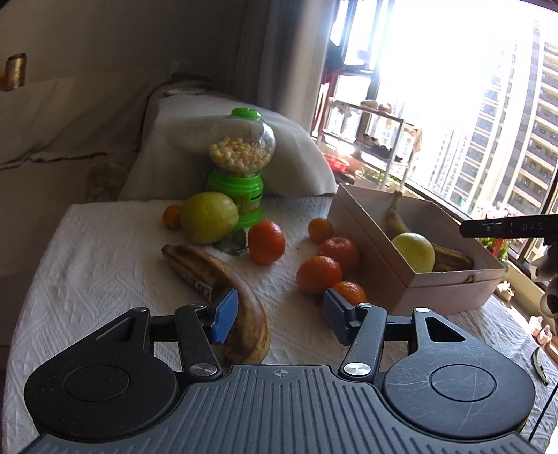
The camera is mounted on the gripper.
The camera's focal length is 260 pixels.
- Can you confirm whether the orange at <266, 240> is narrower than 0.7 inches?
= no
- To place the white textured cloth at <103, 265> at the pink box at <392, 286>, which direction across the image would it travel, left or right?
= right
- right or left: where does the white textured cloth at <103, 265> have to go to get to the orange at <266, 240>?
= right
